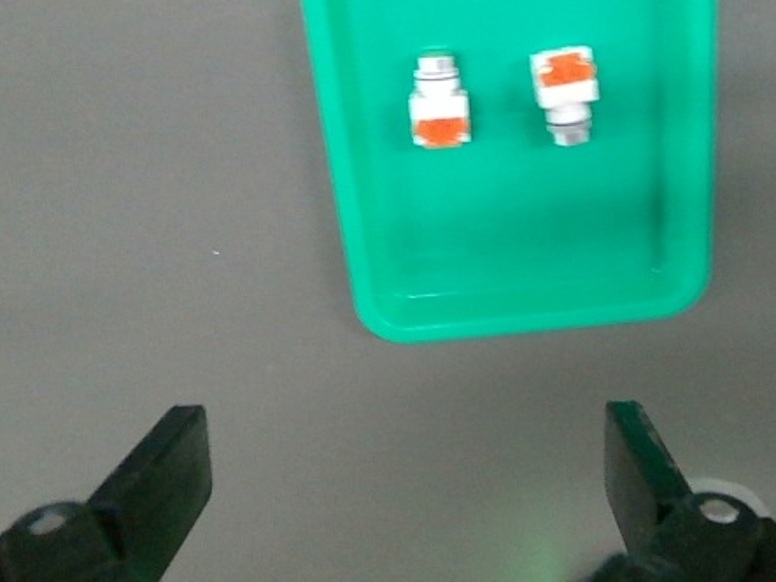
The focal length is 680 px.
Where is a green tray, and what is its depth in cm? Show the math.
Location: (342, 220)
Opposite edges: (321, 112), (717, 70)
Apparent size = sqrt((717 - 321)^2 + (112 - 70)^2) = 398 px
Physical size ≈ 26.5 cm
Distance = focal length * physical size / apparent size = 680 * 26.5 / 398 = 45.3 cm
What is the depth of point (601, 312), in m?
0.513
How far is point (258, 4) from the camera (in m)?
0.460
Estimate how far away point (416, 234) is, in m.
0.517
